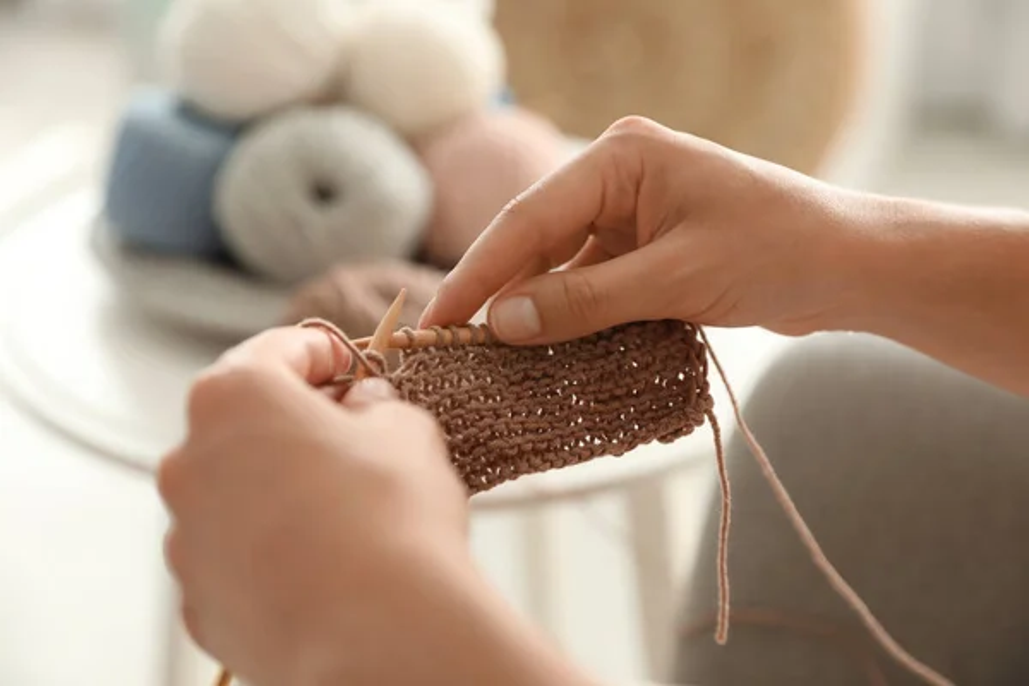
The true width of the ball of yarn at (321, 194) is 9.7 cm.
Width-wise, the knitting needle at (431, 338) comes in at 0.5 cm.
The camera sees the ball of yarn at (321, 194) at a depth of 91.8 cm.
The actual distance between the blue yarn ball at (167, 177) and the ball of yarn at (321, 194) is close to 7.1 cm.
